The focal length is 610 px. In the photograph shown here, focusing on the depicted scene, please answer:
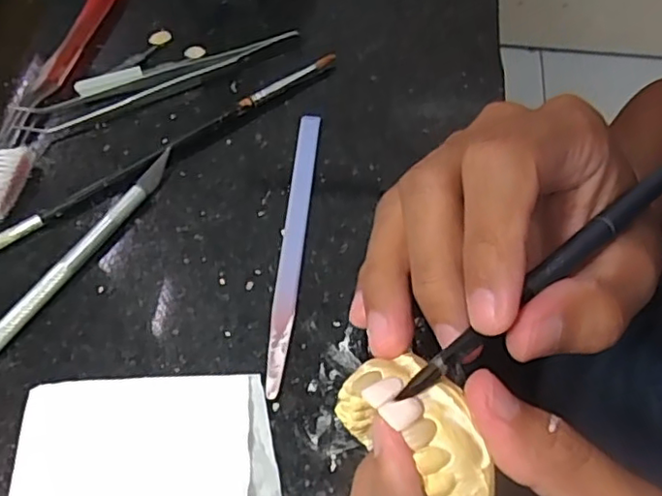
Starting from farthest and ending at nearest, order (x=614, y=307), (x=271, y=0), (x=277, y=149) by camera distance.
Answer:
(x=271, y=0) > (x=277, y=149) > (x=614, y=307)

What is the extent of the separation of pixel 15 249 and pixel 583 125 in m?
0.235

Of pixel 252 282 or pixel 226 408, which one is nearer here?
pixel 226 408

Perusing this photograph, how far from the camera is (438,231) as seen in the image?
0.171 m

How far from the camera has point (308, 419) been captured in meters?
0.234

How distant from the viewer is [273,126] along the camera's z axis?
30.3 cm

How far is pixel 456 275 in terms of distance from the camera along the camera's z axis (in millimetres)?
168

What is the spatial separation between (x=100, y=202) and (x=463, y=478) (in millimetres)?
205

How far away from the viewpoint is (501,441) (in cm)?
15.1

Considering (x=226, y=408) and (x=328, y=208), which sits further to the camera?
(x=328, y=208)

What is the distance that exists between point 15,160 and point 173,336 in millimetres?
114

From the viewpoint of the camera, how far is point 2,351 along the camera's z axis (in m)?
0.245

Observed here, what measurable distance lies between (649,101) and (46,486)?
1.228ft

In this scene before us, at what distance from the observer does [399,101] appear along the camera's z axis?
0.310m

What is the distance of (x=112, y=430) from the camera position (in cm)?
22.8

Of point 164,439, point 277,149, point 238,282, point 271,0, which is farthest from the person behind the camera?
point 271,0

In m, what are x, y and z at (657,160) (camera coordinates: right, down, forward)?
(0.179, -0.048, 0.335)

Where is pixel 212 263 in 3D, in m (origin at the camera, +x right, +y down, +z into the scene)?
(-0.051, 0.007, 0.266)

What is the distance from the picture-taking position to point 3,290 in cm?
26.1

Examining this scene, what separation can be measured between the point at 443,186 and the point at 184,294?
13.3 centimetres

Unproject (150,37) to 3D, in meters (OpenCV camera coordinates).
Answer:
(-0.095, -0.111, 0.323)

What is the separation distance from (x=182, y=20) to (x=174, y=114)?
0.064 metres

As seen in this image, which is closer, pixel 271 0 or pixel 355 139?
pixel 355 139
